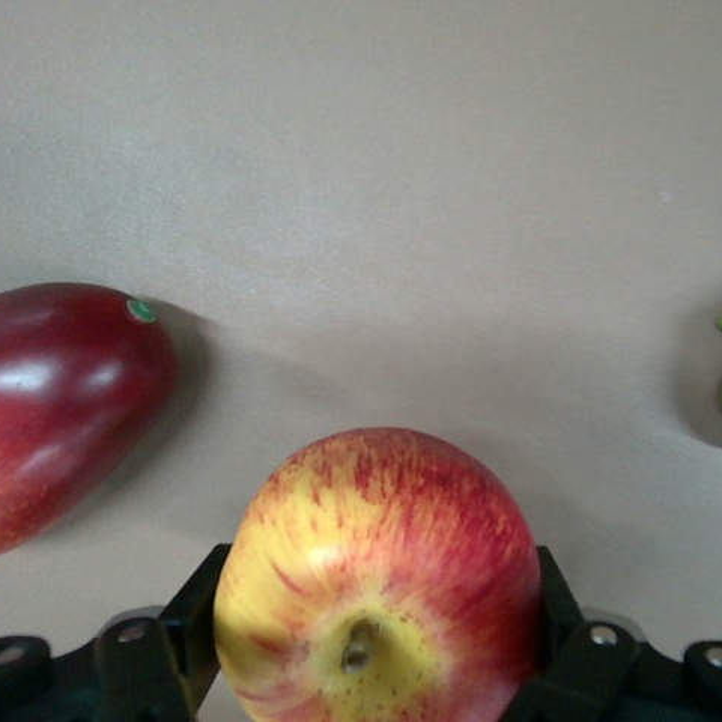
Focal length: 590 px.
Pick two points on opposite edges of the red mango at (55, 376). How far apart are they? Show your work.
Real span: about 7.6 cm
Edges: (55, 283), (55, 521)
Span in the image = 521 - 283 = 238 px
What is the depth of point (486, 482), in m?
0.130
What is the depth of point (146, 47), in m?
0.207
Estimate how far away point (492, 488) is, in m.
0.130
